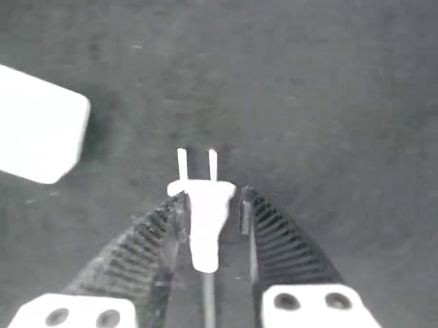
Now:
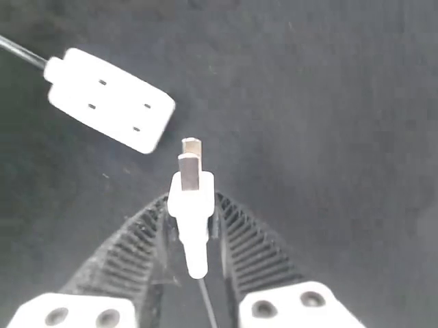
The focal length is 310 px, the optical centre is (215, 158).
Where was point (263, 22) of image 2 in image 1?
out of view
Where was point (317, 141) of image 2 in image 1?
[314, 139]
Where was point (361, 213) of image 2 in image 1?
[381, 228]
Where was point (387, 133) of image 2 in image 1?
[426, 118]
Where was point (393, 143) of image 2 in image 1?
[435, 132]
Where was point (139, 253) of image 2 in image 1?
moved
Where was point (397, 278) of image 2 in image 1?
[429, 298]
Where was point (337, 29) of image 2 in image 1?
out of view
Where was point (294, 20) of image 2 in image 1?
out of view
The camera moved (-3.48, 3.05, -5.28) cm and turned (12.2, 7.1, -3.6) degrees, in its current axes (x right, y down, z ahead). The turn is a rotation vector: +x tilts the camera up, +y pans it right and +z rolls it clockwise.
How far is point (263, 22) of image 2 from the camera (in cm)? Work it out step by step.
Same point in image 1: out of view, so can't triangulate
Estimated depth ≈ 16.2 cm
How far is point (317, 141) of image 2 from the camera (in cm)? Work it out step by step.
Same point in image 1: (314, 139)
Lens distortion: small
Corrected for the turn = (314, 139) rotated by (-12.2, -7.1, 3.6) degrees = (273, 210)
Shift in y = 210 - 141 = 69 px
Pixels from centre = 210 - 158 = 52 px
Depth = (focal length × move down - pixels from centre × move ahead) / shift = (310 × 3.05 - 52 × (-5.28)) / 69 = (945.5 - (-274.56)) / 69 = 1220.06 / 69 = 17.7 cm
